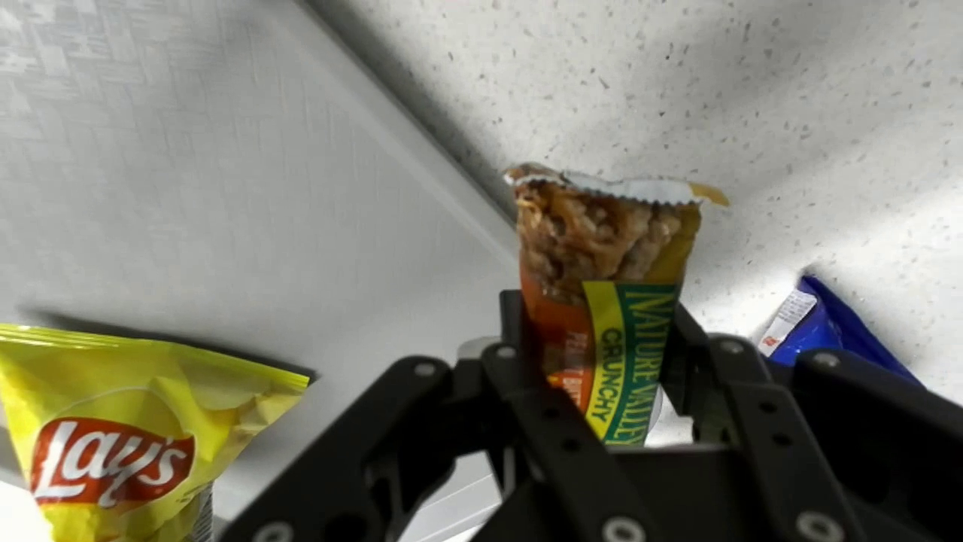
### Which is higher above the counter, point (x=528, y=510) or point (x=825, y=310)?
It's point (x=528, y=510).

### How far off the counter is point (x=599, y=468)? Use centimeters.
It's 15.1 cm up.

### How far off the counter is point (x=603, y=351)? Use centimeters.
Its height is 10.0 cm.

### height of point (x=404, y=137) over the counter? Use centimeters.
Its height is 1.7 cm.

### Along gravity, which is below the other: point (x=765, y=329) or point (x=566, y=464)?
It's point (x=765, y=329).

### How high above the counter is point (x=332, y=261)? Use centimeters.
It's 0.0 cm up.

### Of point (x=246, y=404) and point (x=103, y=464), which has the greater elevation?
Point (x=103, y=464) is higher.

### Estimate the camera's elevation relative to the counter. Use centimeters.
The camera is at 19.6 cm.

